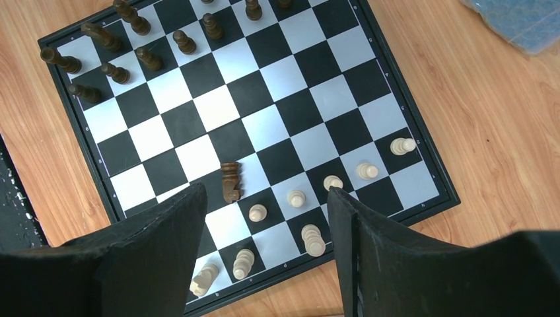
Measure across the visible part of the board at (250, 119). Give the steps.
Actual size ≈ 31.2 cm
Edge pixels: (97, 187), (392, 58)
Apparent size = √((392 - 97)² + (187 - 58)²) = 322 px
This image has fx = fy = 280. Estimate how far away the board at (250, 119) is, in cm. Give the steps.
Depth = focal length · actual size / apparent size = 280 · 31.2 / 322 = 27.1 cm
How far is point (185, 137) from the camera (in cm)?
27.5
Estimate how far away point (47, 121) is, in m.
0.303
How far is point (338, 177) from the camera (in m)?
0.268
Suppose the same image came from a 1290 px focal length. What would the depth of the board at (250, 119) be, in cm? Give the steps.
Depth = focal length · actual size / apparent size = 1290 · 31.2 / 322 = 125.0 cm
